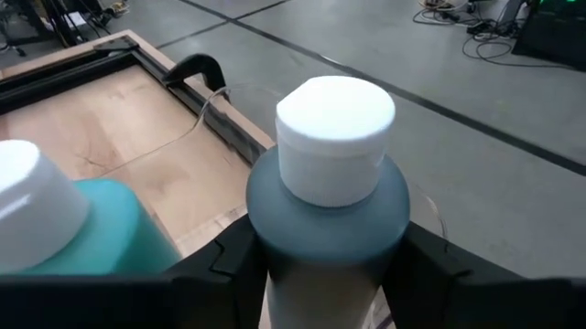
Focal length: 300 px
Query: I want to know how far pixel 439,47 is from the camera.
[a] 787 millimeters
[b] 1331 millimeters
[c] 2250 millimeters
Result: [c]
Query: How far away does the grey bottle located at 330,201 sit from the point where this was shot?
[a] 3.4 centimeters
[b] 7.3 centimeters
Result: [b]
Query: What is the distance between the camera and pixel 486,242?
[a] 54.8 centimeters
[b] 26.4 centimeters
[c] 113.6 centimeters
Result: [c]
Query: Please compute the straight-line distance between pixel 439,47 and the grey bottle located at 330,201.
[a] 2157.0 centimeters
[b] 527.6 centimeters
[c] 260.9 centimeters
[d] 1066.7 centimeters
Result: [c]
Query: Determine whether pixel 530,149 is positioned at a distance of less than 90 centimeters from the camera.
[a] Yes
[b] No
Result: [b]
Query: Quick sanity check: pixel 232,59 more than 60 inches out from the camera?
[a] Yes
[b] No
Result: [a]
